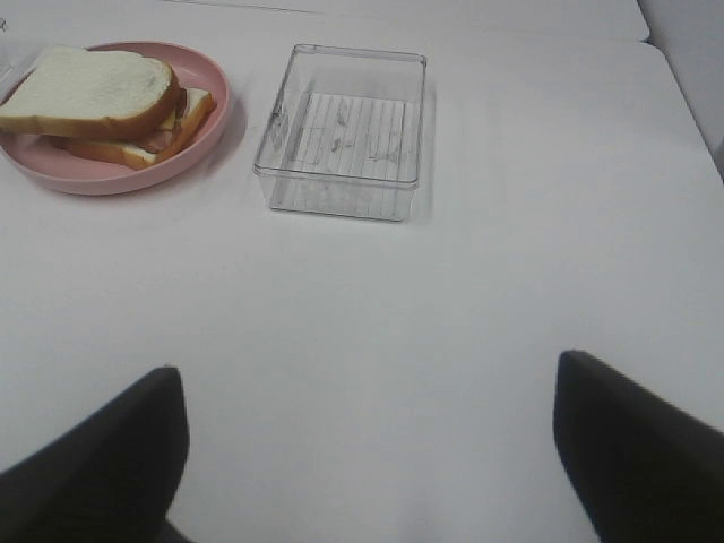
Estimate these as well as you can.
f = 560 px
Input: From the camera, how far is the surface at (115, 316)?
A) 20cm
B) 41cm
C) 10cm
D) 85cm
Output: B)
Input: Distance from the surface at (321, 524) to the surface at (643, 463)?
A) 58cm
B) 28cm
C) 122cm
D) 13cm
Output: B)
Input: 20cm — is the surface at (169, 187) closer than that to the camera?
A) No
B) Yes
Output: A)
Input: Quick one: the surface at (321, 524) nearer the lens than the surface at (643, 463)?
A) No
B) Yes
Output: A)
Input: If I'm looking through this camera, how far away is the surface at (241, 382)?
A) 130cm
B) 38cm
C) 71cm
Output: B)
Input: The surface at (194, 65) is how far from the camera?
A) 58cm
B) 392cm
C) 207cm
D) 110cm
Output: A)
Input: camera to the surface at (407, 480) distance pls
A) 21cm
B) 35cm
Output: B)
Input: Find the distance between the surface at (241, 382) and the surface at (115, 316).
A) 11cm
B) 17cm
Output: A)
